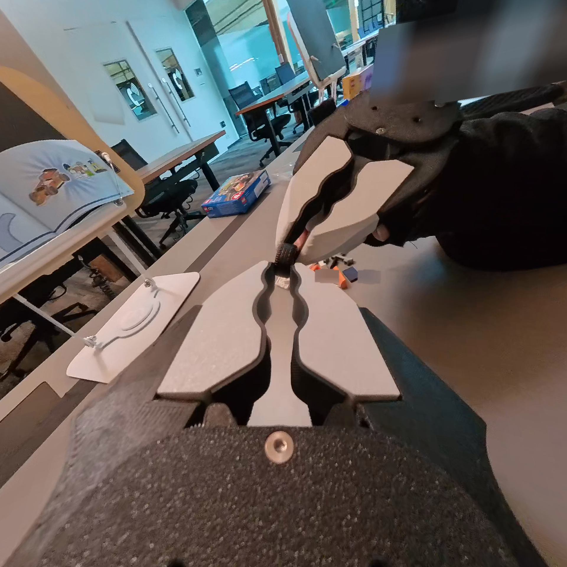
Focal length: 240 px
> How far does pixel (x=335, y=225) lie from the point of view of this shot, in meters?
approximately 0.143 m
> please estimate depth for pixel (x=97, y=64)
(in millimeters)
approximately 3701 mm
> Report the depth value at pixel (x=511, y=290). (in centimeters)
approximately 22.9 cm
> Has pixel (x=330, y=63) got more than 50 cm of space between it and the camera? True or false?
true
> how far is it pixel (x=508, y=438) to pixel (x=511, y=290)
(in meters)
approximately 0.138 m
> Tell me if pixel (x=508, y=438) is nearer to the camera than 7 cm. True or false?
false
